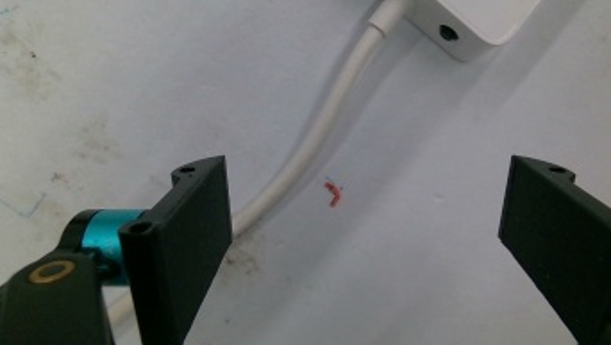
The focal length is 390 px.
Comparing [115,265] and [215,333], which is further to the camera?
[215,333]

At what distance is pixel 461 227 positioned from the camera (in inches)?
6.87

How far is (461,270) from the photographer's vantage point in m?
0.176

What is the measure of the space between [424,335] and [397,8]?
0.477 ft

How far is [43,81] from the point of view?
17.0cm

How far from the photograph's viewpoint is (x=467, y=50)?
0.156 m

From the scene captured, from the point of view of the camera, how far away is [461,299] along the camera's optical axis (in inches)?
6.94

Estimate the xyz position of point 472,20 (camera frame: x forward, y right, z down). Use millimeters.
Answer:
(141, 63, -57)

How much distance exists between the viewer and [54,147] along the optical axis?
0.563ft

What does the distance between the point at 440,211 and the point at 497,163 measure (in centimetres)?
3.5

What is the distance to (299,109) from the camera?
0.563 ft

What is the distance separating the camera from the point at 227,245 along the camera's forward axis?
0.110 m

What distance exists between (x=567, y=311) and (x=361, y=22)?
136 mm

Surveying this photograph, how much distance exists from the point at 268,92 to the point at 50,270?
11.9cm

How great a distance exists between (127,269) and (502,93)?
0.548ft

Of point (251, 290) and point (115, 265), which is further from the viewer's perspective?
point (251, 290)

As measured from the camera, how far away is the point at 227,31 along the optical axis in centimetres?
17.0

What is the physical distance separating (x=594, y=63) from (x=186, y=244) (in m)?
0.194

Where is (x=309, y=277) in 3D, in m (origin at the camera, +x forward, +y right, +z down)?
(0.175, 0.002, 0.048)

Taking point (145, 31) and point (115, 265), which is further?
point (145, 31)

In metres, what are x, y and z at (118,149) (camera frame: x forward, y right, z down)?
(0.172, -0.080, -0.010)
